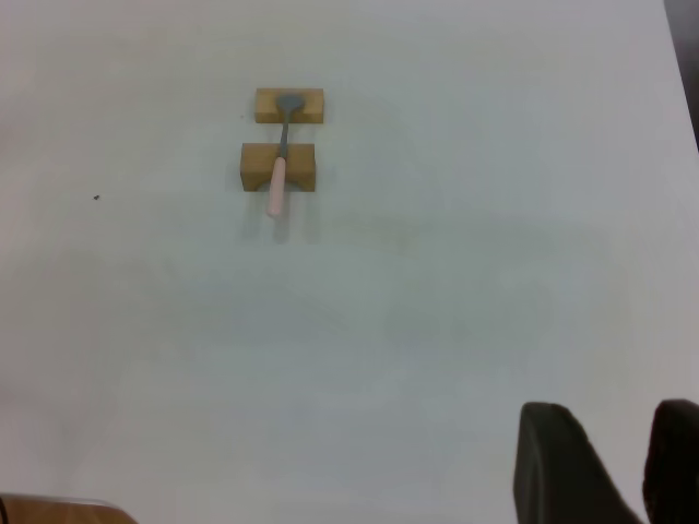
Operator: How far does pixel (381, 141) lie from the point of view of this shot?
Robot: 61.7 centimetres
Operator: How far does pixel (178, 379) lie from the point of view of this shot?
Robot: 50.0 centimetres
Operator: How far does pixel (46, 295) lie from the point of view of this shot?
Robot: 53.1 centimetres
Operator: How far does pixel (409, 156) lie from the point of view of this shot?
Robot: 60.9 centimetres
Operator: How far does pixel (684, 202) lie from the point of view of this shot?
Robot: 59.2 centimetres
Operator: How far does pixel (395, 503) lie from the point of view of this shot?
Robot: 46.0 centimetres
